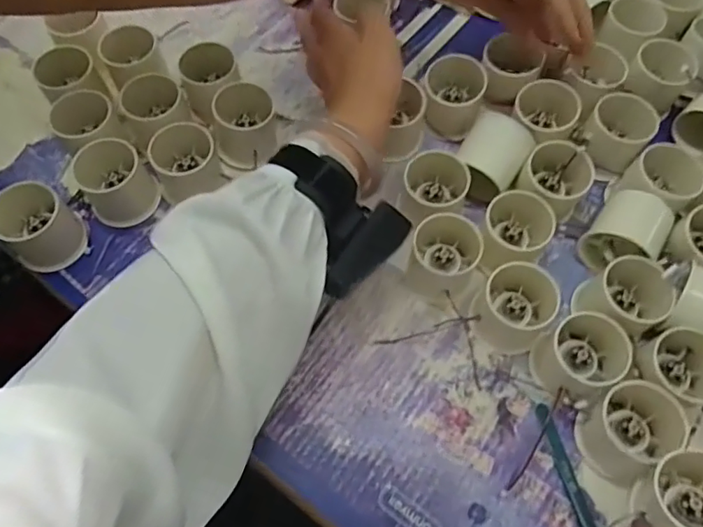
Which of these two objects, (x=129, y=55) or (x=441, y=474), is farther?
(x=129, y=55)

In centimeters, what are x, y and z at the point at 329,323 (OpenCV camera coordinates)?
(-1.7, 4.7, 41.9)

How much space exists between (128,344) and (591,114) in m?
0.39

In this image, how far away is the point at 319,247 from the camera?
34.3 centimetres

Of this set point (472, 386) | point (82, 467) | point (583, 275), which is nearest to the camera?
point (82, 467)

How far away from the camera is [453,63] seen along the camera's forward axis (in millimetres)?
492

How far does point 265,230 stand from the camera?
30.7 centimetres

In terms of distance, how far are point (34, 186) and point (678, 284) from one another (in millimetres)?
481

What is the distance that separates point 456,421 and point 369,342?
0.280 ft

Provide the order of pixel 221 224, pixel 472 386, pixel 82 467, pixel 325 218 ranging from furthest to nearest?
pixel 472 386, pixel 325 218, pixel 221 224, pixel 82 467

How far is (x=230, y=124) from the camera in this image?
0.45 metres

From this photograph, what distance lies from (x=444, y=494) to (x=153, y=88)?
0.40 metres

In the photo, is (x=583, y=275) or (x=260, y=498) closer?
(x=583, y=275)

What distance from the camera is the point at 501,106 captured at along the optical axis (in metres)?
0.48

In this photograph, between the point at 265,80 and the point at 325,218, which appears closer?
the point at 325,218

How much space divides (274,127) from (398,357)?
0.22 m

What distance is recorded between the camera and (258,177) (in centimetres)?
33.4

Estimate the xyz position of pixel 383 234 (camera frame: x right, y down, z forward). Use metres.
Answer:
(0.022, -0.020, 0.372)

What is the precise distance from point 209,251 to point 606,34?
42.1cm

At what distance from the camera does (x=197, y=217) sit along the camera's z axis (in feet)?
1.00

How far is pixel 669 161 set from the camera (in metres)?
0.43

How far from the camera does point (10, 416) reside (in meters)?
0.22

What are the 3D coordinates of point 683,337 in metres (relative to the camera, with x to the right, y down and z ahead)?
(0.242, 0.054, 0.394)
